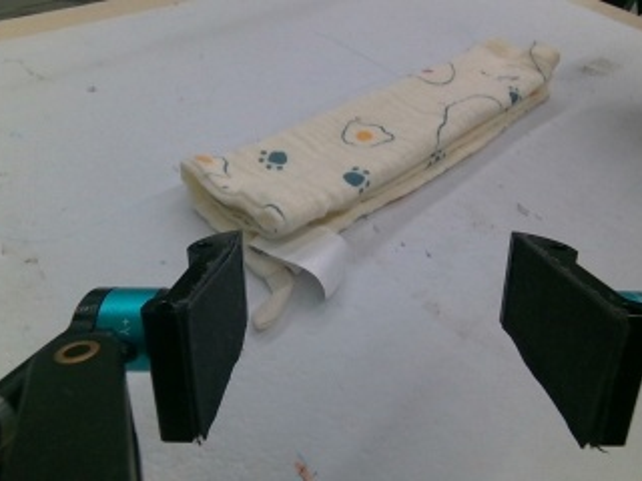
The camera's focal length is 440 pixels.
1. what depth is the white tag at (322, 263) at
The white tag at (322, 263) sits about 19.4 cm away.
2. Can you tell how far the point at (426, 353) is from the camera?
18.5 cm, roughly.
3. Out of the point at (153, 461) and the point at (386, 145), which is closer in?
The point at (153, 461), I think.
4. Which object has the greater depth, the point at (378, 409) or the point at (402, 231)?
The point at (402, 231) is further away.
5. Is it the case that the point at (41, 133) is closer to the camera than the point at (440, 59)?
Yep
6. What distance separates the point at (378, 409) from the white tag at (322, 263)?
Estimated: 6.5 cm.
